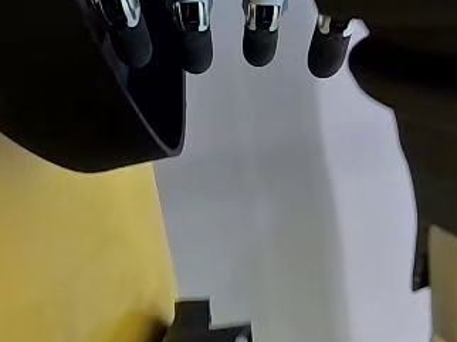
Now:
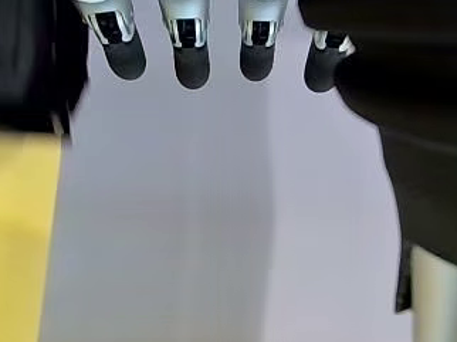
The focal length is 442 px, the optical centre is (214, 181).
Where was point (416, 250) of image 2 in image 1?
on the gripper
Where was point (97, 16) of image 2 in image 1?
on the gripper
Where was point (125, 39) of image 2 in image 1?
on the gripper
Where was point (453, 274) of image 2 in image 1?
on the gripper
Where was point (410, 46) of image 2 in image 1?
on the gripper
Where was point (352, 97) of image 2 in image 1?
on the gripper
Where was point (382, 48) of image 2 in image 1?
on the gripper
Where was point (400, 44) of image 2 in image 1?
on the gripper
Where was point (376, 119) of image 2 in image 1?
on the gripper
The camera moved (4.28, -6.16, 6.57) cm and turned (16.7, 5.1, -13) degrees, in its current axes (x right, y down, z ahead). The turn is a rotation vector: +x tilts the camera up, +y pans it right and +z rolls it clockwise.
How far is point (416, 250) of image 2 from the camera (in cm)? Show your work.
Same point in image 1: it moves with the camera, so can't triangulate
Depth by eye ≈ 7.7 cm
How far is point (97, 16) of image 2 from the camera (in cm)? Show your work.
Same point in image 1: it moves with the camera, so can't triangulate
Depth by eye ≈ 14.6 cm
